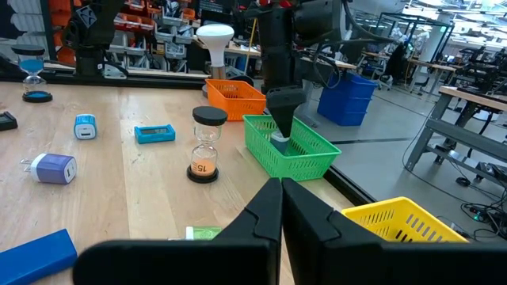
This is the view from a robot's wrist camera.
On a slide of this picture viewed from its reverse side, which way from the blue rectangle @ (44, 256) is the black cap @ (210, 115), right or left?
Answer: Left
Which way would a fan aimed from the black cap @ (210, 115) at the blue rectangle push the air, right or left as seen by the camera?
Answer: Left
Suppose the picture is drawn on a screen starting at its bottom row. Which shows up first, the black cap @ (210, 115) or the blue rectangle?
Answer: The blue rectangle
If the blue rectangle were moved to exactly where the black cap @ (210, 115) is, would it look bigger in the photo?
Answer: No
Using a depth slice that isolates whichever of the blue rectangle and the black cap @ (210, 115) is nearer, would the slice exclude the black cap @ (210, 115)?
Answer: Yes
